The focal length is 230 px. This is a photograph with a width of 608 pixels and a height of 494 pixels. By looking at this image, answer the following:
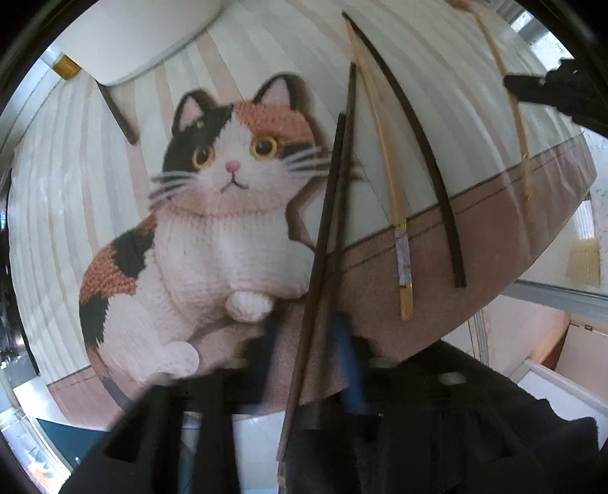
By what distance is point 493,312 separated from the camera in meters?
0.720

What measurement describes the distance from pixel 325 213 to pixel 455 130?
5.80 inches

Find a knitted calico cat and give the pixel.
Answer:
(212,213)

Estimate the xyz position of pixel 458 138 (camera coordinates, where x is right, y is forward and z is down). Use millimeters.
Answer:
(133, 155, -108)

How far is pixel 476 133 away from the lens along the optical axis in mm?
155

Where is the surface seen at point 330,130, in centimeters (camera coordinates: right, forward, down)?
(1.6, 15.4, -9.6)

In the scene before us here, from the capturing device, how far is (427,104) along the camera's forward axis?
0.156m

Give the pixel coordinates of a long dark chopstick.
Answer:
[429,152]

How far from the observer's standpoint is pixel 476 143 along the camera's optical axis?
15.5 centimetres

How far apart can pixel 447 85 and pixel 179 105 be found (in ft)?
0.854

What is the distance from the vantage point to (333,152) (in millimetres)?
153

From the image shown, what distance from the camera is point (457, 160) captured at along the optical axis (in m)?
0.154

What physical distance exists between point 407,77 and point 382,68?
1.03 inches

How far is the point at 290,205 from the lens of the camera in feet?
0.491

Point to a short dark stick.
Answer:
(117, 114)

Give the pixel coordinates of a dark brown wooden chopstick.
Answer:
(323, 243)

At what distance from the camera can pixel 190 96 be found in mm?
150
